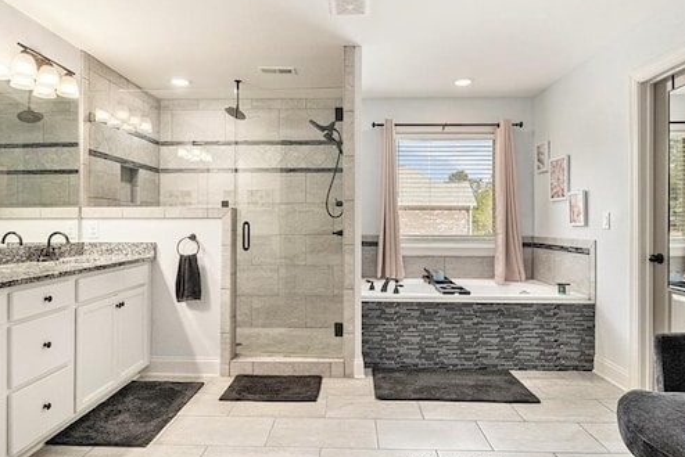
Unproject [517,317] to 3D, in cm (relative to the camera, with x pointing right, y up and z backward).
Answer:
(132, -67, -382)

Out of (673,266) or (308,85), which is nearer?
(673,266)

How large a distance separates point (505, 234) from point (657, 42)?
2.20 meters

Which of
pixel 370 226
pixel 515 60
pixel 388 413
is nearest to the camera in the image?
pixel 388 413

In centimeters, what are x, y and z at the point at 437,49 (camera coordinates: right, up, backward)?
(69, 131, -362)

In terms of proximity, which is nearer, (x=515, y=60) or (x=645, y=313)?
(x=645, y=313)

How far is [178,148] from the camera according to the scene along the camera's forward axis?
14.4ft

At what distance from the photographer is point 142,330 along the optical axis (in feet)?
11.2

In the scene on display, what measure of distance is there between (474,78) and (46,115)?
132 inches

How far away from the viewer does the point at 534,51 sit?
369cm

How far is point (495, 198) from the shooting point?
493 cm

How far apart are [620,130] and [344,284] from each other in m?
2.15

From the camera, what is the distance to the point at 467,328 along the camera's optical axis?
3.82 meters

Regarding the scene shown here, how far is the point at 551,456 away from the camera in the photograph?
2397mm

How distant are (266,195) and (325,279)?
848 millimetres

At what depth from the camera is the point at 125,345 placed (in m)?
3.16

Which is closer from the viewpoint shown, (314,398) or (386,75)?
(314,398)

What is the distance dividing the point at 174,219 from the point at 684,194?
3242mm

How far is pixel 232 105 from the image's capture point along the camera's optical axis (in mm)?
4305

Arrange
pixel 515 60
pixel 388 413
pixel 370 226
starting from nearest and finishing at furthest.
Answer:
pixel 388 413 < pixel 515 60 < pixel 370 226

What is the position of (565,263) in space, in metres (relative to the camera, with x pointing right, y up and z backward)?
(1.87, -0.30, -4.28)

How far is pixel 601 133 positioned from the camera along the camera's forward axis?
3674 mm

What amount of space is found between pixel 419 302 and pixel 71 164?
8.93 ft
